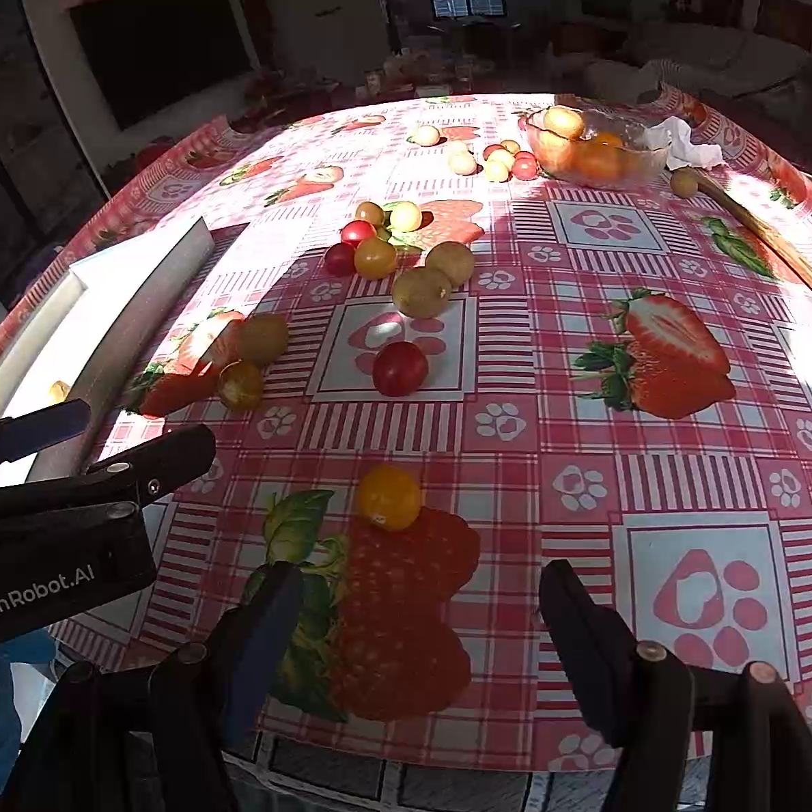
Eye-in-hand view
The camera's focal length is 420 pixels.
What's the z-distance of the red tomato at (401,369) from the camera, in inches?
about 6.4 in

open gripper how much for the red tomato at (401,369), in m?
about 0.022 m

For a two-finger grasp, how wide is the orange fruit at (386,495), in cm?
about 2.2 cm

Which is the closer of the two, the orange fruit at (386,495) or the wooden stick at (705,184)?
the orange fruit

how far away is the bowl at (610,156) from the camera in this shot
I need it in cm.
about 21.8 cm

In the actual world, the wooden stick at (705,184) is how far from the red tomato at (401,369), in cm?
about 34.8 cm

